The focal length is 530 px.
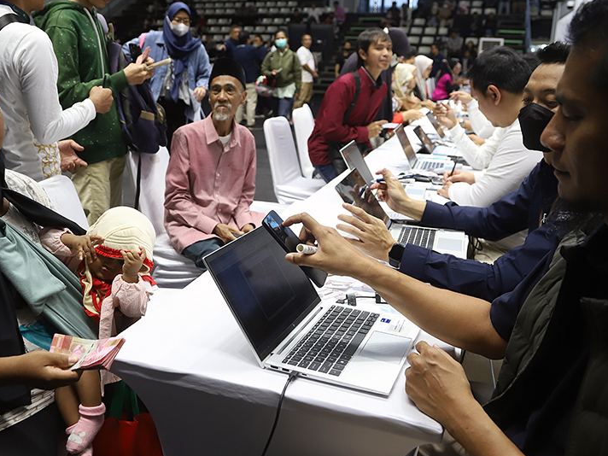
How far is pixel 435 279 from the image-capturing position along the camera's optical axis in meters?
1.59

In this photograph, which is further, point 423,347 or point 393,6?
point 393,6

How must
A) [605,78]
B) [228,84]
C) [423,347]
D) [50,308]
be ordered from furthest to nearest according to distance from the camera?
[228,84] > [50,308] > [423,347] > [605,78]

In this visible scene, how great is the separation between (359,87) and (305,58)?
18.8 ft

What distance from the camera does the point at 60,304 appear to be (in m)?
1.36

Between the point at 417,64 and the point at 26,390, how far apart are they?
26.2ft

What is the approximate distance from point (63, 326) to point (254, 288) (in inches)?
20.8

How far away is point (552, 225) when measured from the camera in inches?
48.8

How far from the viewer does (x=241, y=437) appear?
1.22 metres

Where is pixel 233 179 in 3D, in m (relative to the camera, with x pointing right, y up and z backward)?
(-0.35, 0.24, -2.61)

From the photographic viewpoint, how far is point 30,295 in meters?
1.24

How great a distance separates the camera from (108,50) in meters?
2.49

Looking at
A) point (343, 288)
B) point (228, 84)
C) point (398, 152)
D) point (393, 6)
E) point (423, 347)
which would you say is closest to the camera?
point (423, 347)

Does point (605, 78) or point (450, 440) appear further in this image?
point (450, 440)

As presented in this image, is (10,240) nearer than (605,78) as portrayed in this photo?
No

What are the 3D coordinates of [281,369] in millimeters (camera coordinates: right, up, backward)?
(-51, -308, -1162)

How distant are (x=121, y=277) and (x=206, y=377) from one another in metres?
0.50

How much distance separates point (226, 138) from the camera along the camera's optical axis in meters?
2.57

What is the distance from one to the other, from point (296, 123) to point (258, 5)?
46.8ft

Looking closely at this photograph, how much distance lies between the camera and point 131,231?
4.83ft

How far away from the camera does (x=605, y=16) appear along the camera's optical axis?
0.81 meters

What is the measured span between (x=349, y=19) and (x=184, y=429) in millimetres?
16583

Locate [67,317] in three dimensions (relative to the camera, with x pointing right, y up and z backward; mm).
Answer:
(-627, -236, -1364)
